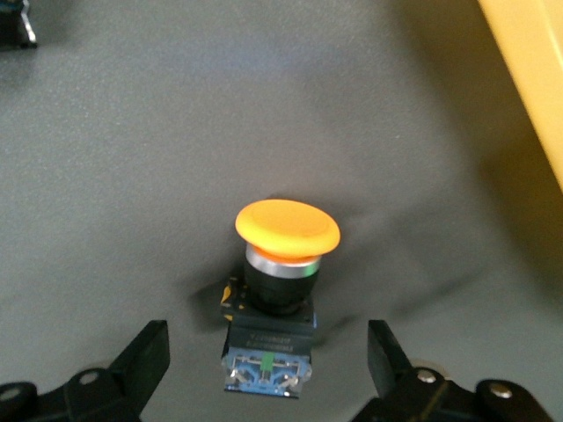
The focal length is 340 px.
What's the depth to the point at <135, 260>? Report lengths in centimeters.
I'd say 15.1 cm.
What's the depth to the orange-cap button at pixel <277, 282>? Report lengths in centimeters.
I'd say 12.3 cm.
What's the depth to the point at <47, 306>? Report lengths in centimeters.
I'd say 15.7 cm.
What's the depth to the point at <371, 393>? Report lengths in centimeters.
I'd say 18.0 cm.
What's the depth to the point at <161, 284>? Report lengths in centimeters.
I'd say 15.5 cm.
What's the depth to the point at <215, 311>? Report lengths in centimeters.
I'd say 16.1 cm.
